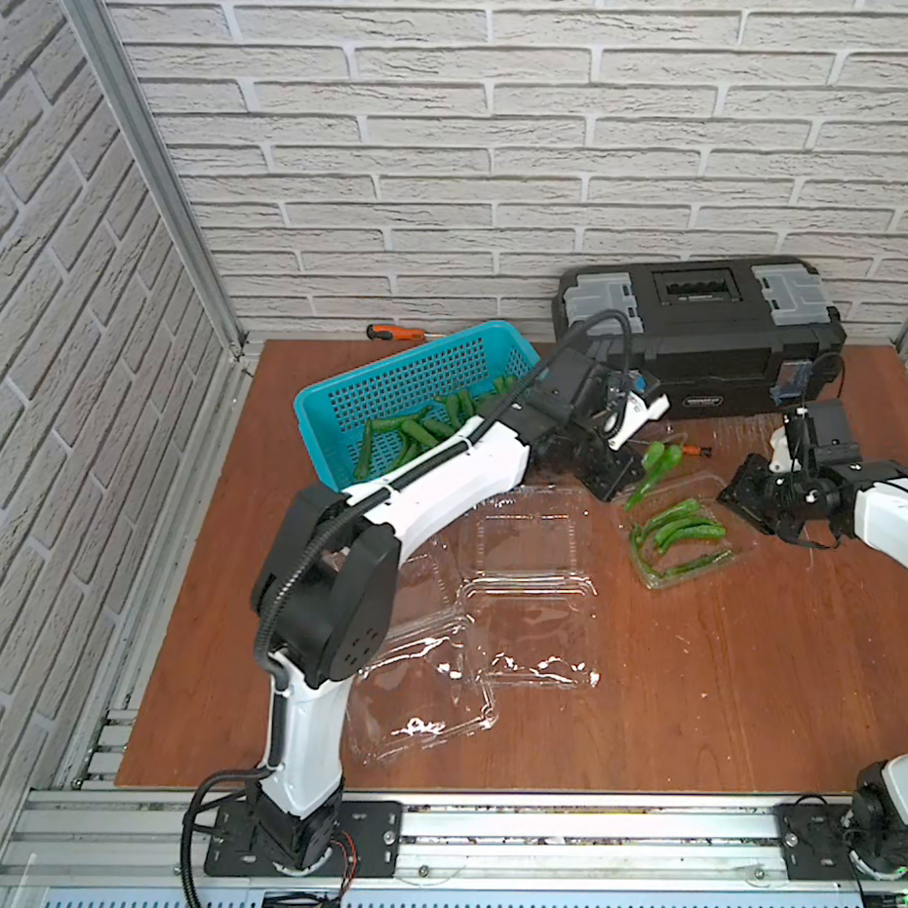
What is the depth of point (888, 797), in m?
0.657
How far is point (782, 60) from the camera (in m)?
0.903
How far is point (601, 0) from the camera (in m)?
0.846
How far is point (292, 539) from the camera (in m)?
0.514
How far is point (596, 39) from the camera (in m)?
0.881
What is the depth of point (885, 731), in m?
0.836
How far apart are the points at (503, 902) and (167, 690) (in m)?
0.467
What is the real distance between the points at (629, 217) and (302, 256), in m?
0.529
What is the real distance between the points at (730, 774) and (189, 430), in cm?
93.3
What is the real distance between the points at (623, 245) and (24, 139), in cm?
78.3
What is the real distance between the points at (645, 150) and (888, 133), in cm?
33.6
